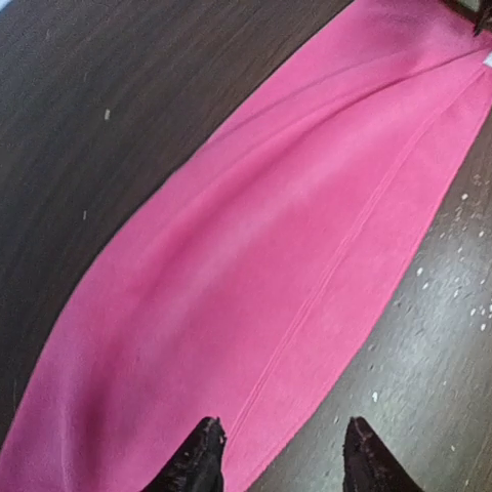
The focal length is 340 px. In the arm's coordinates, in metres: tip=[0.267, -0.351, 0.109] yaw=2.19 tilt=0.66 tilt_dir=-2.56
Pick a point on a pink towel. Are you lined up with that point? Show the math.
Pink towel: pixel (280, 236)
Where the gripper would land, going straight down: (276, 388)
Offset right in the image ≈ 0.002 m
Offset up in the image ≈ 0.089 m
Image right, in the arm's axes = (cos(yaw), sin(yaw)) = (cos(2.19), sin(2.19)) = (-0.580, 0.814)
Image up, in the arm's axes = (-sin(yaw), cos(yaw)) = (-0.814, -0.580)
Move = offset right * image right + offset up * image up = 0.002 * (-0.580, 0.814) + 0.089 * (-0.814, -0.580) = (-0.074, -0.050) m
Target = tip + move = (0.267, -0.351) + (-0.074, -0.050) = (0.193, -0.401) m
Distance to move = sqrt((-0.074)^2 + (-0.050)^2) = 0.089 m
Lined up (within 0.02 m)? 0.089 >= 0.02, so no
